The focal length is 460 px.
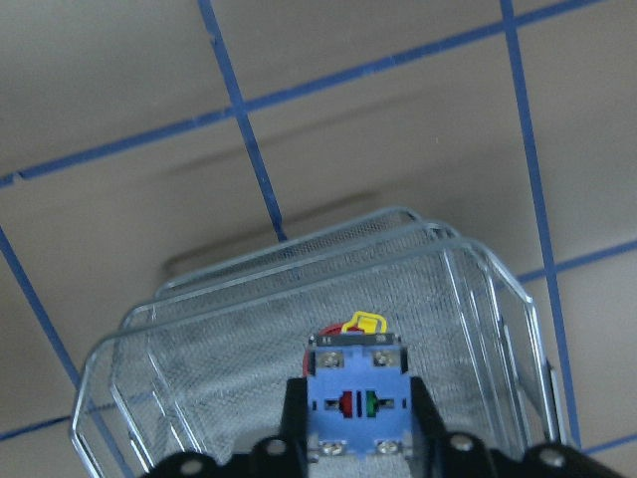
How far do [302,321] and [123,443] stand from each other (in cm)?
24.1

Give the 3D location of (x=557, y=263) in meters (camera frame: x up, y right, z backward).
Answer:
(-0.027, 0.229, -0.451)

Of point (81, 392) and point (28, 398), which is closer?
point (81, 392)

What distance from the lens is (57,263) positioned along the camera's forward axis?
1.376 ft

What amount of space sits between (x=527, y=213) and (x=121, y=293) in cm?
38.9

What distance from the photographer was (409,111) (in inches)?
15.83

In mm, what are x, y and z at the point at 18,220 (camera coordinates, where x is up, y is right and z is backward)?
(14, -272, -407)

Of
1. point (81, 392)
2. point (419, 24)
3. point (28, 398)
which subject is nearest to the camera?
point (81, 392)

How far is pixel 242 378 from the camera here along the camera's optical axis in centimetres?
43.0

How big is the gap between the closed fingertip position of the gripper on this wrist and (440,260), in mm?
275

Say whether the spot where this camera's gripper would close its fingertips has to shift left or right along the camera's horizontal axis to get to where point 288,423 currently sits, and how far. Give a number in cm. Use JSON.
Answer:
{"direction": "left", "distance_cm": 2.1}

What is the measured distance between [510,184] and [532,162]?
0.028 m

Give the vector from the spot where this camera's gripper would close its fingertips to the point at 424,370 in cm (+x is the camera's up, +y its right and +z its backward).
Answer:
(-7.0, 8.6, -28.3)

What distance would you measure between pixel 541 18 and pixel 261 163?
27.0 cm

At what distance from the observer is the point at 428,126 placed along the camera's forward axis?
0.407 m

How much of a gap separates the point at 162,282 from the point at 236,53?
0.708ft

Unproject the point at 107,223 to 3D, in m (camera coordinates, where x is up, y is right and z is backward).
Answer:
(0.011, -0.194, -0.412)

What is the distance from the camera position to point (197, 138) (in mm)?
397

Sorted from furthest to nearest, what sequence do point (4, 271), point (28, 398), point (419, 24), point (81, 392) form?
point (28, 398), point (4, 271), point (419, 24), point (81, 392)

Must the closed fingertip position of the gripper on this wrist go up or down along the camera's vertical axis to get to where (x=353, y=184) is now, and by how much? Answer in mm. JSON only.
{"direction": "up", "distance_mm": 106}

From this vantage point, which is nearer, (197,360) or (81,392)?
(81,392)

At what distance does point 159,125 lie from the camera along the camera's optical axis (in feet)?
1.287

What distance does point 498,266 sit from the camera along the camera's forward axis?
26.8cm

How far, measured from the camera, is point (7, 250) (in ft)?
1.356

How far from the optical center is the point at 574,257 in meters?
0.450

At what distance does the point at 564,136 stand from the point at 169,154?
354 millimetres
